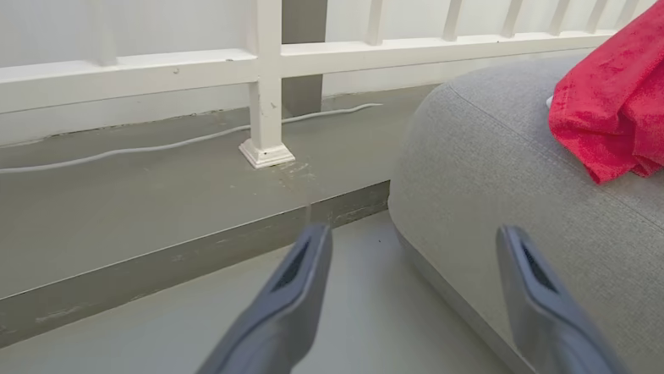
Looking at this photo, what's the depth of the spot at (565,83) in cm? Number only. -> 39.5
distance camera the spot at (24,57)
Report lengths in cm. Number only. -> 71.9
Distance of the spot at (24,135) from camera < 40 cm? Yes or no? -> no
In this photo, does the spot at (173,237) lie less than 30 cm from the point the shot was taken from? Yes or no? -> no
What distance is the spot at (625,61) from the camera at in cm? Number only. -> 34.9
does the spot at (240,78) sit further than 30 cm away from the lens
Yes or no? -> yes
